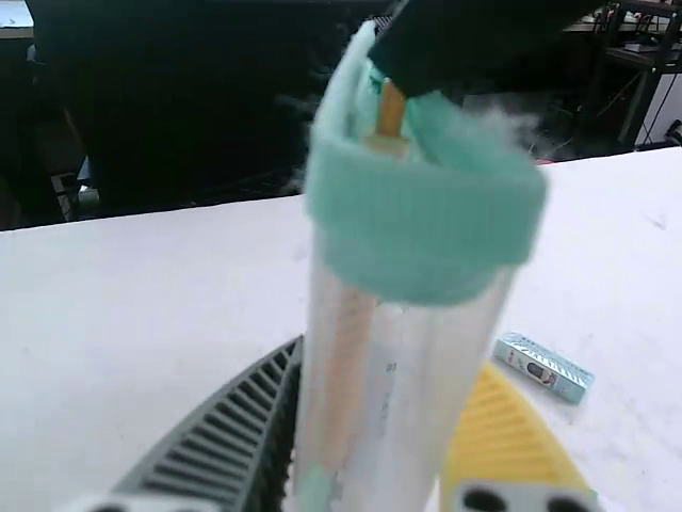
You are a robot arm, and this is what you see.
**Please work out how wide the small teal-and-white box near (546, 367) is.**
About 2.1 centimetres across.

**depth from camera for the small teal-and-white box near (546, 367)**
It's roughly 29.7 centimetres from the lens.

